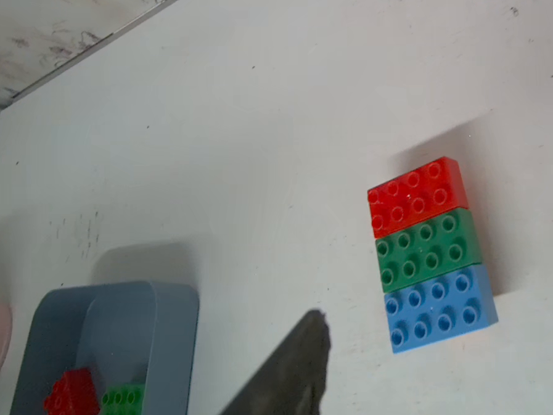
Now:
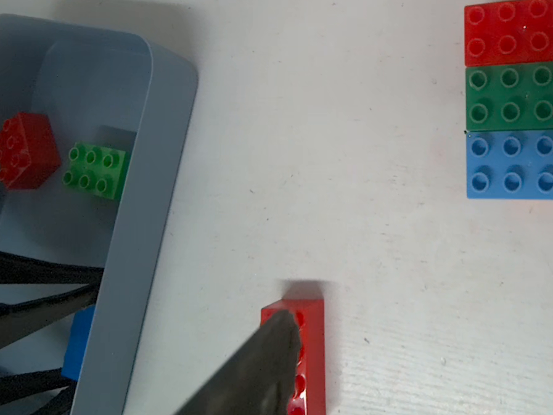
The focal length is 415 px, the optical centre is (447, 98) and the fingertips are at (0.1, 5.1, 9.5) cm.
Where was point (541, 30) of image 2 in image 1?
[418, 196]
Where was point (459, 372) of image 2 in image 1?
out of view
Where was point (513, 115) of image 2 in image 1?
[411, 271]
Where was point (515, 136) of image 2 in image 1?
[416, 289]
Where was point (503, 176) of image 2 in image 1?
[413, 326]
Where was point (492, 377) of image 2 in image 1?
out of view
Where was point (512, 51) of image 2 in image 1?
[401, 218]
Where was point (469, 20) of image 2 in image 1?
[370, 201]
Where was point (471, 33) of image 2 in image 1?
[373, 211]
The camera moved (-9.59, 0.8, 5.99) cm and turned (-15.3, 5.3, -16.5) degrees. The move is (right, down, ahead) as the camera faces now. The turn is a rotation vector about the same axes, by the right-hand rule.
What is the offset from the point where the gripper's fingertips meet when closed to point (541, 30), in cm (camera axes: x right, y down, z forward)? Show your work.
Same point in image 1: (418, 196)
Lens distortion: small
With the camera's turn undone = (418, 196) rotated by (15.3, -5.3, 16.5) degrees = (370, 68)
Shift in x = 370 - 541 = -171 px
Pixels from centre = 370 - 447 = -77 px
Depth = (focal length * move right - pixels from centre * move ahead) / shift = (415 * (-9.59) - (-77) * 5.99) / (-171) = (-3979.85 - (-461.23)) / (-171) = -3518.62 / (-171) = 20.6 cm
Right of the camera: about 4.7 cm
Down from the camera: about -3.1 cm
From the fingertips = (right, down, depth) - fingertips = (4.7, -3.1, 20.6) - (0.1, 5.1, 9.5) = (4.6, -8.2, 11.1) cm
Is that point where the fingertips would close? no
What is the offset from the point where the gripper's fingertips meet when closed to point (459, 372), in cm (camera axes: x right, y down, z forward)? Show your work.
Same point in image 1: out of view, so can't triangulate
Estimated depth: about 23.3 cm
Right of the camera: about 0.7 cm
Down from the camera: about 14.4 cm
From the fingertips = (right, down, depth) - fingertips = (0.7, 14.4, 23.3) - (0.1, 5.1, 9.5) = (0.6, 9.3, 13.8) cm
Is that point where the fingertips would close? no
